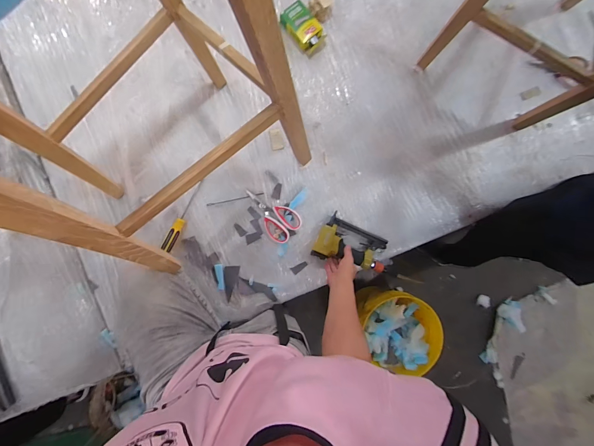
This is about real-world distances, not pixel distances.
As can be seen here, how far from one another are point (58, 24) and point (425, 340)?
5.311 ft

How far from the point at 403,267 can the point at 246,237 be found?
89.7cm

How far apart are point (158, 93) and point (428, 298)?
4.834 feet

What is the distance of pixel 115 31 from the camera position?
2.674ft

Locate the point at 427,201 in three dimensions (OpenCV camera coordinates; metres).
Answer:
(0.395, -0.066, 0.884)

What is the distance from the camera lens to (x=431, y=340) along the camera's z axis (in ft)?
3.89

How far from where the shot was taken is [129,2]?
2.702 feet

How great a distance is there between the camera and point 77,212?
0.43m

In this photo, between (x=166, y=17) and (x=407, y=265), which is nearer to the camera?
(x=166, y=17)

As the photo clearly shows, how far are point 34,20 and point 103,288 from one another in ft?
2.48

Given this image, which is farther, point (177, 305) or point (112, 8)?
point (112, 8)

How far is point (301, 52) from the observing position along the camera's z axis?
33.87 inches

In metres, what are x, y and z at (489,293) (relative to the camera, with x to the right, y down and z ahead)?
(1.017, 0.375, 1.547)

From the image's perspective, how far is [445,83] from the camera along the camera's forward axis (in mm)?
899

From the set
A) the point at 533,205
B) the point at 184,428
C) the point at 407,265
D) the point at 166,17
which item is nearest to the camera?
the point at 184,428

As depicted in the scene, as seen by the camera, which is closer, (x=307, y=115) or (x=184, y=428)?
(x=184, y=428)

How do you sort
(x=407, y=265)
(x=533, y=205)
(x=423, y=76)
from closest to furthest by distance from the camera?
(x=533, y=205), (x=423, y=76), (x=407, y=265)

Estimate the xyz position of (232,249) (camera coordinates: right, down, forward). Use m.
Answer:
(-0.185, 0.076, 0.835)

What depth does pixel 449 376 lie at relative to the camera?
1569mm

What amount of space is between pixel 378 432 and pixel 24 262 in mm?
964

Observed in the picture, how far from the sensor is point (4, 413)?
0.77 metres

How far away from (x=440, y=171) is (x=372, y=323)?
64.3 cm

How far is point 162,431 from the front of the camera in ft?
0.75
